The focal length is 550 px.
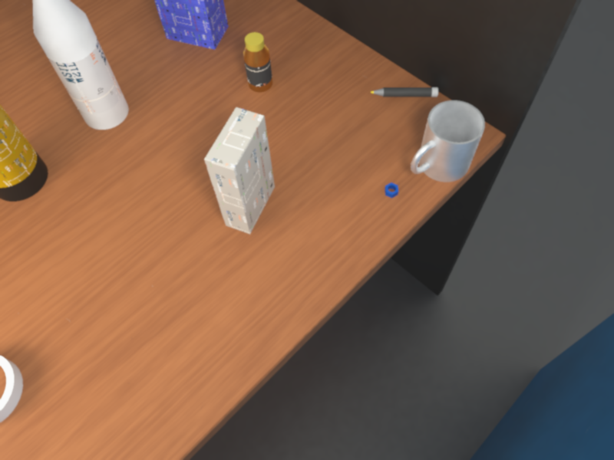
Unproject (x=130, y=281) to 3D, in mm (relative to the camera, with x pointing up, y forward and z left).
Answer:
(-74, 794, 253)

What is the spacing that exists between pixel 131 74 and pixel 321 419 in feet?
2.924

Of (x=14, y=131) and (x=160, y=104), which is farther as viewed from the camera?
(x=160, y=104)

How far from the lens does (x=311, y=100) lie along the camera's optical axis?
0.948 meters

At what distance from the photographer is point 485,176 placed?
1.008 m

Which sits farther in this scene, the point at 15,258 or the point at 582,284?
the point at 582,284

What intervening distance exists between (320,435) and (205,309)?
0.698 metres

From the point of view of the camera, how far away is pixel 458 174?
84.6cm

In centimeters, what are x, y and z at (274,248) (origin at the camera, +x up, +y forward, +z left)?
(-2.7, 81.3, 4.8)

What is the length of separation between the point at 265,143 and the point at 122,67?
407 millimetres

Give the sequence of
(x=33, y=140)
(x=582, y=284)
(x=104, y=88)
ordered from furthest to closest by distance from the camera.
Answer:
(x=582, y=284) > (x=33, y=140) > (x=104, y=88)

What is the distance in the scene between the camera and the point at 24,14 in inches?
42.35

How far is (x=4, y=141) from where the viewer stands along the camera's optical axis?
0.775m

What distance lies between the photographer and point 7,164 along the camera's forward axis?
2.619 ft

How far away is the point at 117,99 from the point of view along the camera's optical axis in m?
0.904

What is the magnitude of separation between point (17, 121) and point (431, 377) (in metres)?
1.074

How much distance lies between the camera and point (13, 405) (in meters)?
0.708
